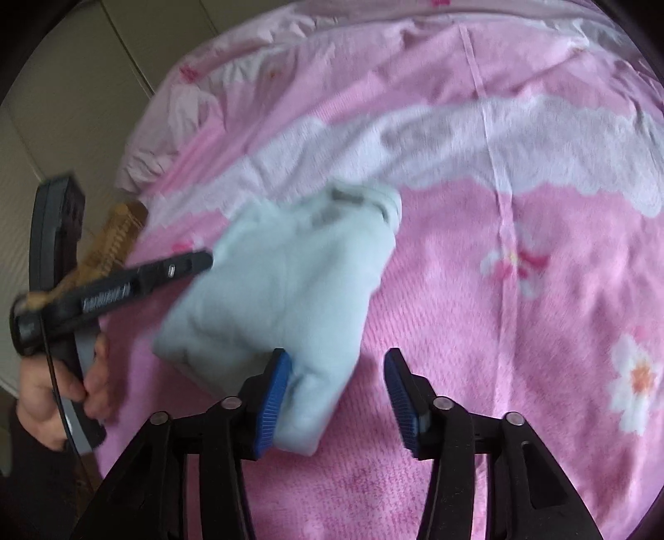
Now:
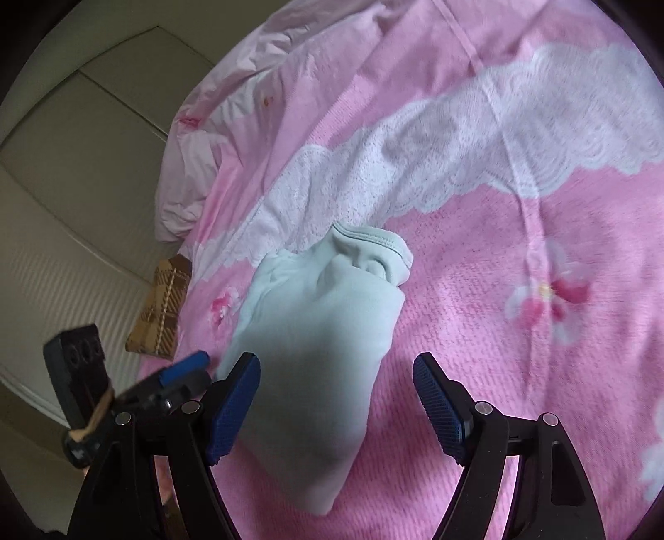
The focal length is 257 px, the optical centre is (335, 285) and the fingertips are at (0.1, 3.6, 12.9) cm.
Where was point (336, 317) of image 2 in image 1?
[331, 249]
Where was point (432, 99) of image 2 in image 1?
[435, 108]
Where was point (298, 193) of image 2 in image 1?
[288, 157]
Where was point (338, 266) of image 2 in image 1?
[338, 208]
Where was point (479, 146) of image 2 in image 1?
[467, 151]
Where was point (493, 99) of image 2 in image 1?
[487, 121]
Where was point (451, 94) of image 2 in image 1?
[454, 108]
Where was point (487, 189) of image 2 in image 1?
[471, 181]
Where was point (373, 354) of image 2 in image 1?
[366, 281]
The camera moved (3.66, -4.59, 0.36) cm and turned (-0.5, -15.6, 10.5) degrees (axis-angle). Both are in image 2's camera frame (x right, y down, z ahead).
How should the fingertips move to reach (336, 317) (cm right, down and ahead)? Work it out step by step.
In image 1: (331, 249)
Lens distortion: small
Without the rotation = (331, 249) rotated by (0.5, 15.6, -10.5) degrees = (395, 240)
Disparity in y = 240 - 317 = -77 px
Pixels from centre = 240 - 285 = -45 px
Depth = (focal length · move down - pixels from centre · move ahead) / disparity = (257 · (-4.59) - (-45) · 0.36) / (-77) = (-1179.63 - (-16.2)) / (-77) = -1163.43 / (-77) = 15.1 cm
Right of the camera = (x - centre x) · depth / focal length = (336 - 335) · 15.1 / 257 = 0.1 cm
Down from the camera = (y - centre y) · depth / focal length = (317 - 285) · 15.1 / 257 = 1.9 cm
From the fingertips = (right, down, depth) - fingertips = (0.1, 1.9, 15.1) - (0.1, 3.6, 12.9) = (0.0, -1.7, 2.2) cm
Between the fingers? no
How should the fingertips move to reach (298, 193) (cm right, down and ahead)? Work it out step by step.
In image 1: (288, 157)
Lens distortion: too large to triangulate
Depth ≈ 28.9 cm
Right of the camera ≈ -4.4 cm
Down from the camera ≈ -10.9 cm
From the fingertips = (right, down, depth) - fingertips = (-4.4, -10.9, 28.9) - (0.1, 3.6, 12.9) = (-4.5, -14.5, 16.0) cm
Between the fingers? no
